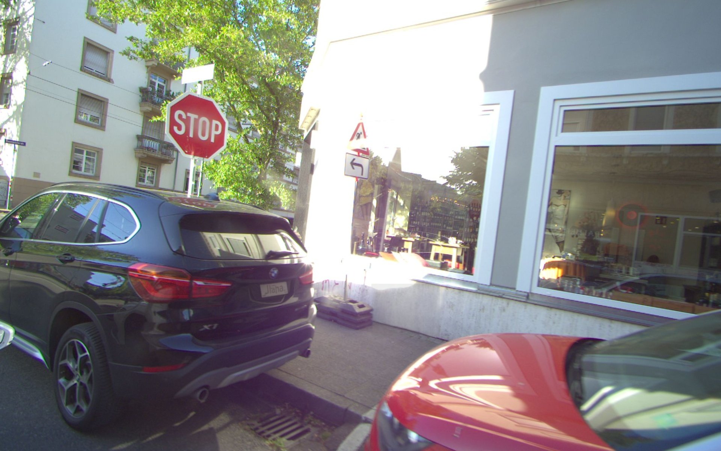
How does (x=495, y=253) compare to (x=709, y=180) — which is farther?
(x=709, y=180)

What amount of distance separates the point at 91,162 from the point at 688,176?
30.3 meters

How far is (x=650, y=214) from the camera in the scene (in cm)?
818

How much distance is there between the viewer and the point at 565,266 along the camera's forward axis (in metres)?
8.17

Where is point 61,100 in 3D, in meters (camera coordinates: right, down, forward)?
(-18.12, -7.87, 22.36)

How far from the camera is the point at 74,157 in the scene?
76.4 ft

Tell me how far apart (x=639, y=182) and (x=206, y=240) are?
9320 mm

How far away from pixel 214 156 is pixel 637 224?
29.0 ft

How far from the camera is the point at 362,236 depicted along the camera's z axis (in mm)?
6547

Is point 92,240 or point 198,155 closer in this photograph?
point 92,240

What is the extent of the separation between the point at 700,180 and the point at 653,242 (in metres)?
1.46

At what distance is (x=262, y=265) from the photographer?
8.92ft

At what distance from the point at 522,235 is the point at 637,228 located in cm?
543

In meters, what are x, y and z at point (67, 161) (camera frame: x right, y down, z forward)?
(-18.12, -4.37, 22.82)

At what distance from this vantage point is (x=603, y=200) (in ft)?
28.3

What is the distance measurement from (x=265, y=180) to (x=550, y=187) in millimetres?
12083

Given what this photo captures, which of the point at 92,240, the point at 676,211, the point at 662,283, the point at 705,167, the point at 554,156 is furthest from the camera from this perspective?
the point at 676,211

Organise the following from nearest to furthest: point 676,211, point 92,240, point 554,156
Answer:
point 92,240
point 554,156
point 676,211

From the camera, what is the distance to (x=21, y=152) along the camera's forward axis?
68.7 feet

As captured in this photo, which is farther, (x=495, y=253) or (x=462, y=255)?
(x=462, y=255)

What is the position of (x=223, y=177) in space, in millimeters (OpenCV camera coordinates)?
(-4441, -1788, 11897)

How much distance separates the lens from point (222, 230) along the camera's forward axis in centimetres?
271

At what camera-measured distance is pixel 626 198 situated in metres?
8.42
